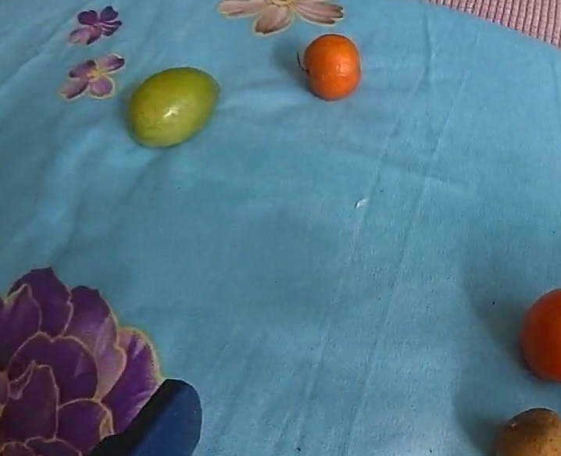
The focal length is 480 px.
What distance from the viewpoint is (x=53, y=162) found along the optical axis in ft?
0.77

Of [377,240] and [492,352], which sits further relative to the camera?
[377,240]

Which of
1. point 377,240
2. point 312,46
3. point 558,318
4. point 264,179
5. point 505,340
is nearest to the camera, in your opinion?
point 558,318

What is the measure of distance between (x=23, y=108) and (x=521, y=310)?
29.4 cm

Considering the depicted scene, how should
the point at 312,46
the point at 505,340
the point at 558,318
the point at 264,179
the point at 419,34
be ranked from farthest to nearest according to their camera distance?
the point at 419,34 > the point at 312,46 > the point at 264,179 > the point at 505,340 > the point at 558,318

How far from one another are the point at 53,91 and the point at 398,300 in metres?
0.24

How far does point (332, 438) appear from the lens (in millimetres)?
155

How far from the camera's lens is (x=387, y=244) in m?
0.20

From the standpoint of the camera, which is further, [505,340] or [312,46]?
[312,46]

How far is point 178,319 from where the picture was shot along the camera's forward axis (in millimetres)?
184

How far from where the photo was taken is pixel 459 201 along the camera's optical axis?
216mm

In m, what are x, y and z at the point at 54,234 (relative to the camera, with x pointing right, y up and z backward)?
(-0.108, -0.002, -0.208)

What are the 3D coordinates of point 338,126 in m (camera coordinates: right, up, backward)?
(0.029, 0.053, -0.247)

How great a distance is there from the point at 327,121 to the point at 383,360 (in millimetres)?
131

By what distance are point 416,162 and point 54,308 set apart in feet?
0.60

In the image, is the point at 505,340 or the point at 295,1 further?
the point at 295,1

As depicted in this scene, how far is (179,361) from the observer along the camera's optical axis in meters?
0.17

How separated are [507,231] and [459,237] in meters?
0.03

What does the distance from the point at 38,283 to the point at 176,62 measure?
0.15 m

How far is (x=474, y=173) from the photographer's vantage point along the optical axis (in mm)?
225

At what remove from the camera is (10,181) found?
0.23 meters

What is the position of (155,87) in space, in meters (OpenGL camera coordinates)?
(-0.065, 0.069, -0.229)

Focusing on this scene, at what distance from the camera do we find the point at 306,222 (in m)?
0.21
